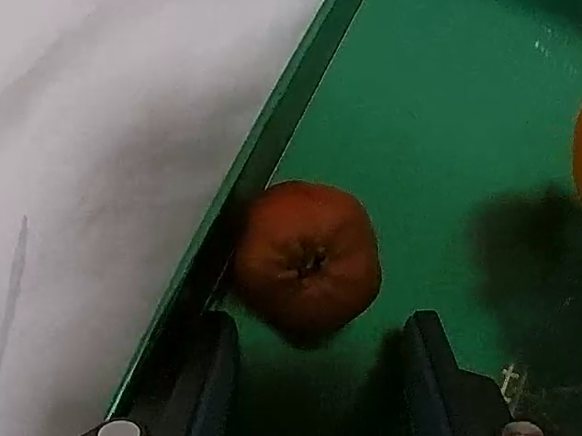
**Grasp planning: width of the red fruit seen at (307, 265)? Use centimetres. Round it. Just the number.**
3

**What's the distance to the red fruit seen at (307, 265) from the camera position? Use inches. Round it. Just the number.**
4

